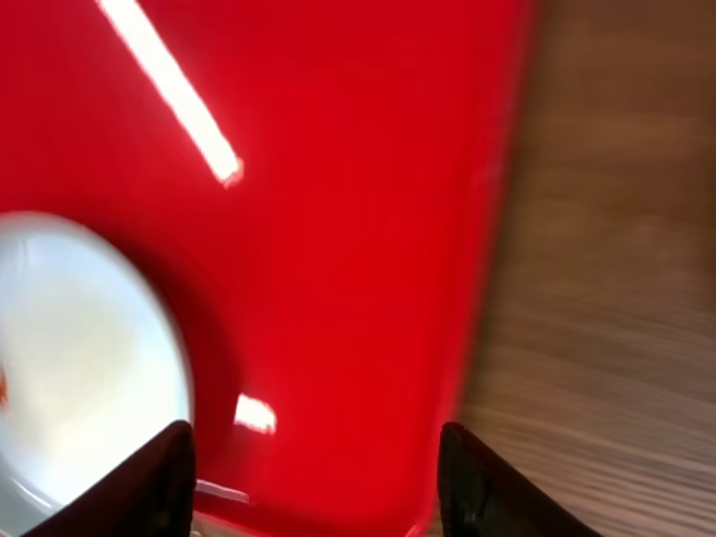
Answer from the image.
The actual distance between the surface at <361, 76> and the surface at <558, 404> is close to 16.4 centimeters.
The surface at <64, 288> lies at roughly 25.7 centimeters from the camera.
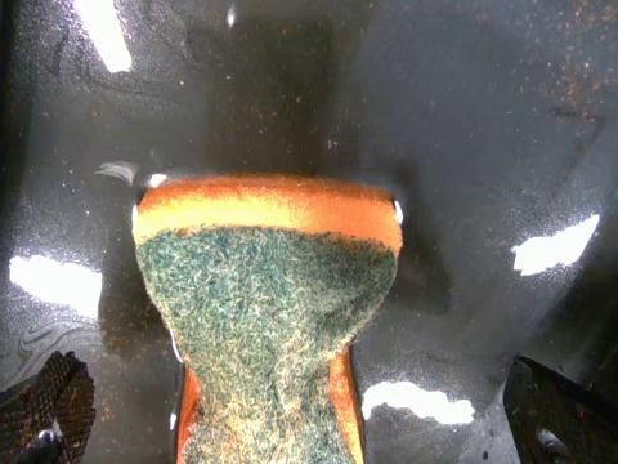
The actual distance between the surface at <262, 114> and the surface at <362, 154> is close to 2.6 centimeters.
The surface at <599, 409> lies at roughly 7.0 centimeters from the camera.
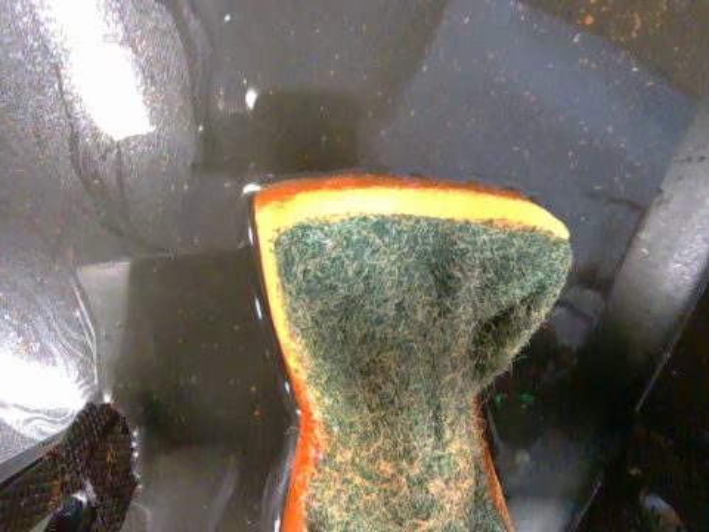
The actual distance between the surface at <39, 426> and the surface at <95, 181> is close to 5.5 centimeters.
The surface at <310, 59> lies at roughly 9.5 centimeters from the camera.
